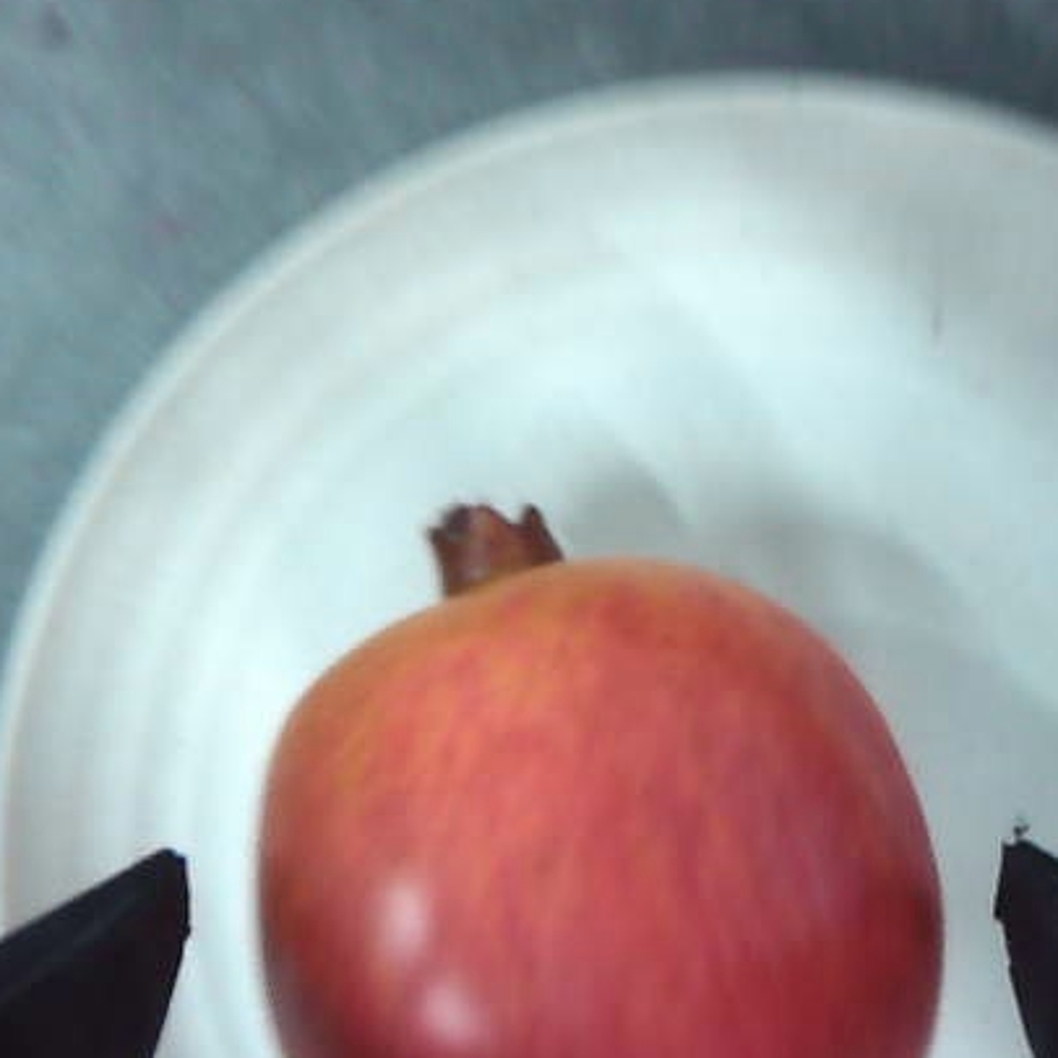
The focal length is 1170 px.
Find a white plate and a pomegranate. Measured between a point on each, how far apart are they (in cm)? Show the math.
White plate: at (889, 358), depth ≈ 16.4 cm
Pomegranate: at (605, 921), depth ≈ 9.6 cm
Offset in the image plane ≈ 7.2 cm
Depth offset = 16.4 - 9.6 = 6.8 cm
Straight-line distance = √(offset in the image plane² + depth offset²) = √(7.2² + 6.8²) = 9.9 cm
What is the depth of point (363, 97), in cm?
18.1
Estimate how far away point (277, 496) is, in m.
0.17
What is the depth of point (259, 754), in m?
0.18
